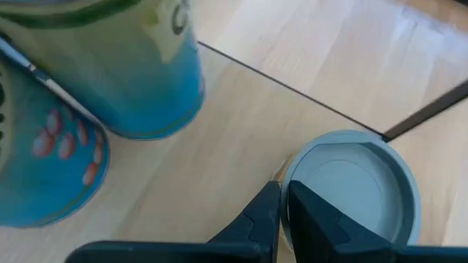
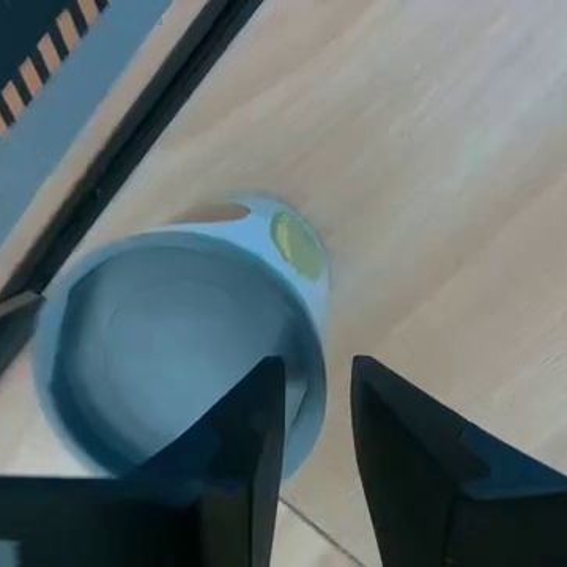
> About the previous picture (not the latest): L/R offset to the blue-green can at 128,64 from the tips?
left: 5.5 cm
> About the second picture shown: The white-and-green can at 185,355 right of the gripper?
no
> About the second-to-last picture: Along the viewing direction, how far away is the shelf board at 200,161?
15.0 cm
